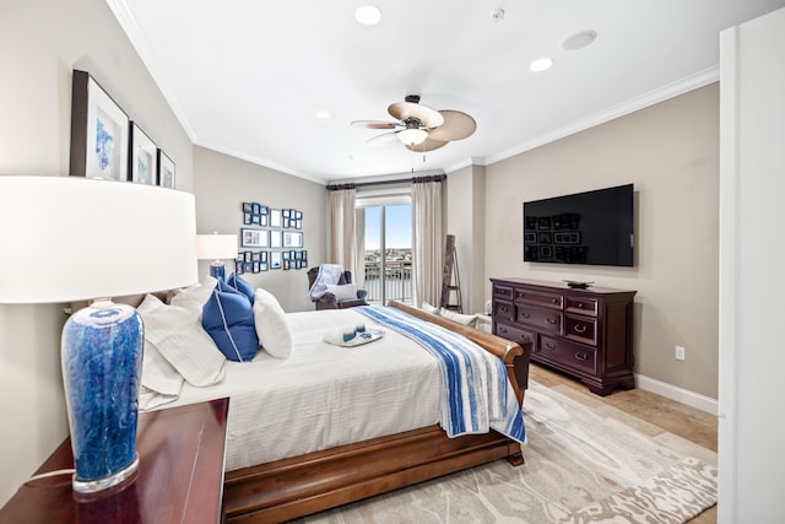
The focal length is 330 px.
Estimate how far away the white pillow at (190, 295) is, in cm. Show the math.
Endpoints: (209, 276), (188, 310)
True size: about 25.0 cm
Apparent size = sqrt((209 - 188)^2 + (310 - 276)^2) = 40 px
Distance from the camera = focal length * true size / apparent size = 330 * 25.0 / 40 = 206.2 cm
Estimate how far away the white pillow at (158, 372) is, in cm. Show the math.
Endpoints: (148, 341), (142, 410)
True size: about 29.7 cm
Apparent size = sqrt((148 - 142)^2 + (410 - 341)^2) = 69 px
Distance from the camera = focal length * true size / apparent size = 330 * 29.7 / 69 = 142.0 cm
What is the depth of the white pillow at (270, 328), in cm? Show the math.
Endpoints: (265, 290), (278, 359)
True size: about 39.0 cm
Apparent size = sqrt((278 - 265)^2 + (359 - 290)^2) = 70 px
Distance from the camera = focal length * true size / apparent size = 330 * 39.0 / 70 = 183.9 cm
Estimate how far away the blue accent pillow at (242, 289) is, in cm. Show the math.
Endpoints: (226, 279), (254, 302)
True size: about 24.9 cm
Apparent size = sqrt((254 - 226)^2 + (302 - 279)^2) = 36 px
Distance from the camera = focal length * true size / apparent size = 330 * 24.9 / 36 = 228.2 cm
